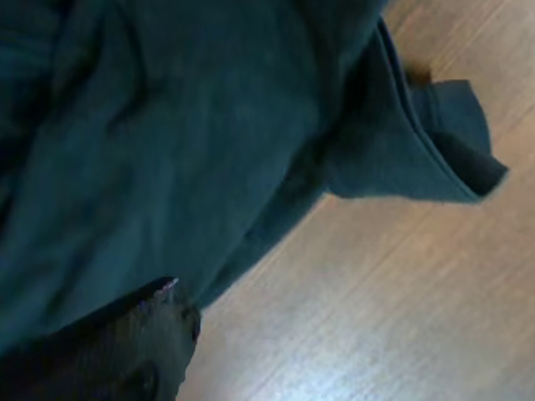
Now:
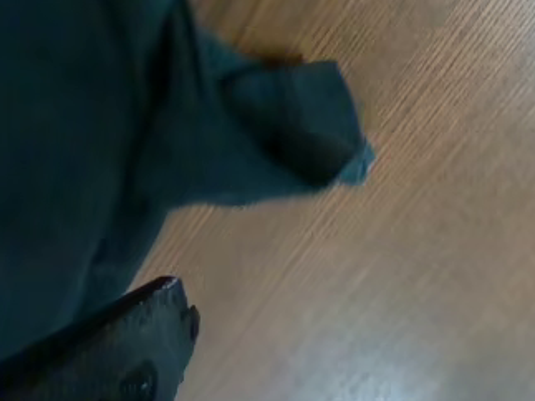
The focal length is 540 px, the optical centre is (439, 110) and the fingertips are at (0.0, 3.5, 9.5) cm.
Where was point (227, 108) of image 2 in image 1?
[420, 124]
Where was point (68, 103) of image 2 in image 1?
[269, 104]
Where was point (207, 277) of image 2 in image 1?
[314, 257]
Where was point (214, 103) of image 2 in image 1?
[416, 120]
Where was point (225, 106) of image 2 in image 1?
[421, 124]
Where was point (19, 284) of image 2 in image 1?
[177, 250]
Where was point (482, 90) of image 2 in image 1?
out of view
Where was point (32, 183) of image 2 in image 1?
[217, 166]
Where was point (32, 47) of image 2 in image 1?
[244, 54]
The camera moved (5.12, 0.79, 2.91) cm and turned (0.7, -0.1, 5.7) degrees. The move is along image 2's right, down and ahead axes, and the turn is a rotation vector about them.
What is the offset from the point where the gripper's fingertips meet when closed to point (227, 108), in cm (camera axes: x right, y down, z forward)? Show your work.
In image 1: (420, 124)
Lens distortion: small
Without the rotation = (420, 124) rotated by (-0.7, 0.1, -5.7) degrees = (423, 132)
Disparity in x = 423 - 227 = 196 px
Pixels from centre = 423 - 439 = -16 px
Depth = (focal length * move right - pixels from centre * move ahead) / disparity = (540 * 5.12 - (-16) * 2.91) / 196 = (2764.8 - (-46.56)) / 196 = 2811.36 / 196 = 14.3 cm
Right of the camera = (x - centre x) * depth / focal length = (227 - 439) * 14.3 / 540 = -5.6 cm
Down from the camera = (y - centre y) * depth / focal length = (108 - 110) * 14.3 / 540 = -0.1 cm
Offset = (right, down, depth) - fingertips = (-5.6, -0.1, 14.3) - (0.0, 3.5, 9.5) = (-5.6, -3.6, 4.8) cm
Is that point where the fingertips would close? no
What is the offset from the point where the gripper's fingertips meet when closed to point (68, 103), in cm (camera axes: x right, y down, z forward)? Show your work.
In image 1: (269, 104)
Lens distortion: small
Without the rotation = (269, 104) rotated by (-0.7, 0.1, -5.7) degrees = (271, 127)
Disparity in x = 271 - 68 = 203 px
Pixels from centre = 271 - 439 = -168 px
Depth = (focal length * move right - pixels from centre * move ahead) / disparity = (540 * 5.12 - (-168) * 2.91) / 203 = (2764.8 - (-488.88)) / 203 = 3253.68 / 203 = 16.0 cm
Right of the camera = (x - centre x) * depth / focal length = (68 - 439) * 16.0 / 540 = -11.0 cm
Down from the camera = (y - centre y) * depth / focal length = (103 - 110) * 16.0 / 540 = -0.2 cm
Offset = (right, down, depth) - fingertips = (-11.0, -0.2, 16.0) - (0.0, 3.5, 9.5) = (-11.0, -3.7, 6.5) cm
Is that point where the fingertips would close? no
